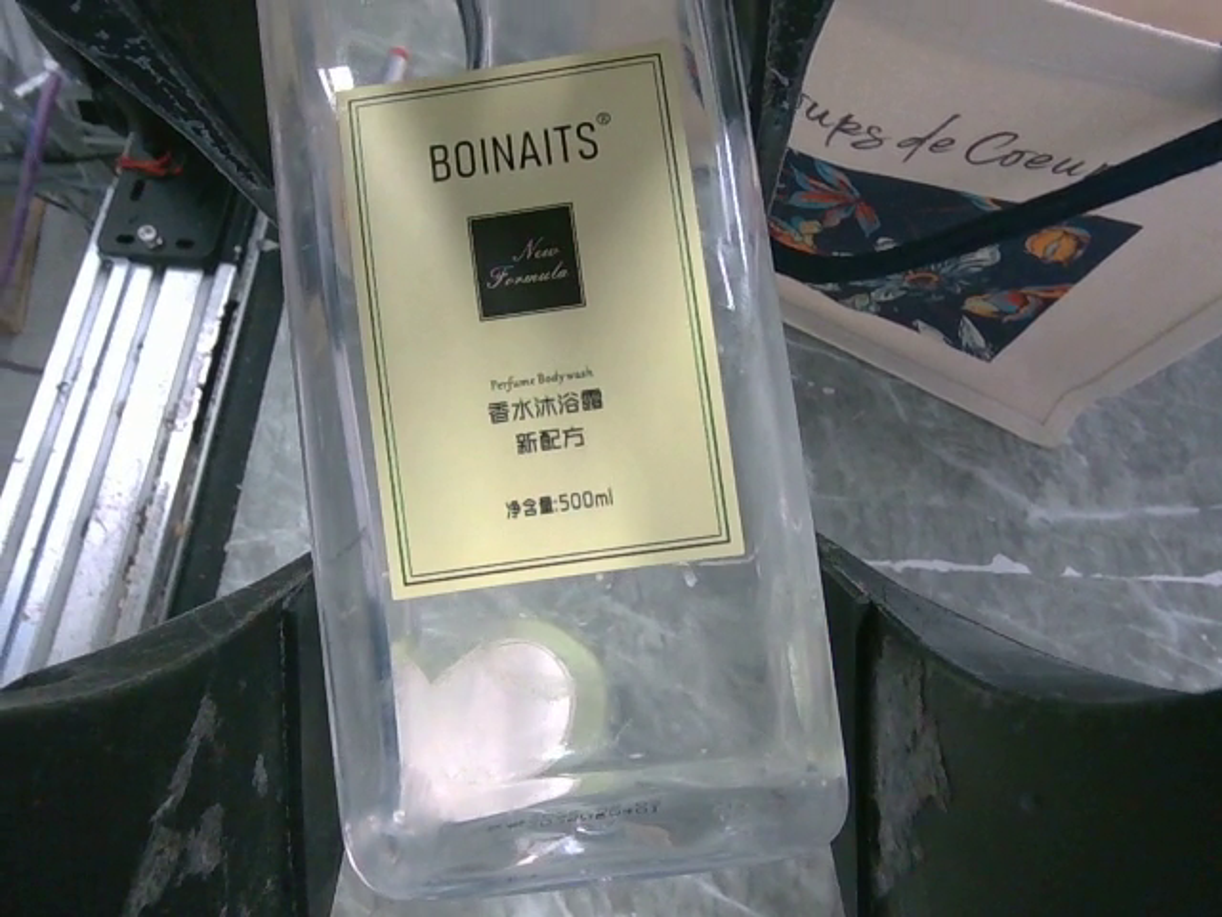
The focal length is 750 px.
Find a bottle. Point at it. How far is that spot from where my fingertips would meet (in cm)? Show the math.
Where the fingertips would meet: pixel (609, 538), depth ~ 14.9 cm
Bottle: pixel (566, 558), depth ~ 10.1 cm
Ahead = object depth - fingertip depth = 10.1 - 14.9 = -4.8 cm
Right of the fingertips ~ -0.5 cm
Down from the fingertips ~ -0.3 cm
Straight-line distance = sqrt(ahead**2 + right**2 + down**2) = sqrt((-4.8)**2 + (-0.5)**2 + (-0.3)**2) = 4.8 cm
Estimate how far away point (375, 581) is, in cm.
10.3
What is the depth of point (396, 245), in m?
0.104
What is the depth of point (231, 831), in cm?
8.6
